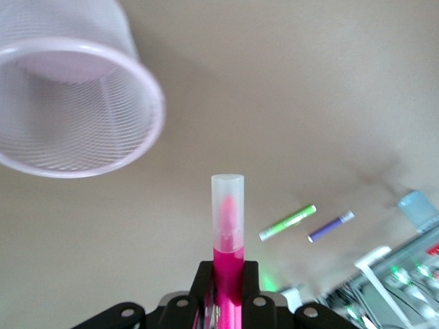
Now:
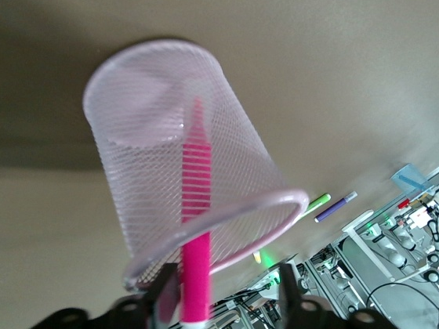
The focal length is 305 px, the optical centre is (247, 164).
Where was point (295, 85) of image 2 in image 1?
[221, 57]
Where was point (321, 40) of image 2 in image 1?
[234, 11]
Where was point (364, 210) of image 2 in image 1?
[376, 243]
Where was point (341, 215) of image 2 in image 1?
[344, 242]
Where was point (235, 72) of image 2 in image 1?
[148, 30]
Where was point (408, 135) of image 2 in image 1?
[398, 149]
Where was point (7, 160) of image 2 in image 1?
out of view
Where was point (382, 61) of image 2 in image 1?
[318, 47]
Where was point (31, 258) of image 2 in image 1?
out of view
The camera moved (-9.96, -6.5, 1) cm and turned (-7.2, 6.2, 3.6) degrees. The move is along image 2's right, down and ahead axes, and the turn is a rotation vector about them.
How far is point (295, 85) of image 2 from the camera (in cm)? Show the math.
Match in image 1: (221, 57)
Lens distortion: small
With the camera's turn undone = (221, 57) rotated by (7.2, -6.2, -3.6) degrees = (176, 13)
Parallax in x = 176 − 295 = -119 px
Pixels from centre = 176 − 247 = -71 px
Depth = (focal length × move right − pixels from centre × move ahead) ÷ parallax = (305 × (-9.96) − (-71) × 1) ÷ (-119) = (-3037.8 − (-71)) ÷ (-119) = -2966.8 ÷ (-119) = 24.9 cm
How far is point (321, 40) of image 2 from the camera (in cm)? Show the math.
Match in image 1: (234, 11)
Lens distortion: small
With the camera's turn undone = (234, 11) rotated by (7.2, -6.2, -3.6) degrees = (187, -41)
Parallax in x = 187 − 321 = -134 px
Pixels from centre = 187 − 247 = -60 px
Depth = (focal length × move right − pixels from centre × move ahead) ÷ parallax = (305 × (-9.96) − (-60) × 1) ÷ (-134) = (-3037.8 − (-60)) ÷ (-134) = -2977.8 ÷ (-134) = 22.2 cm
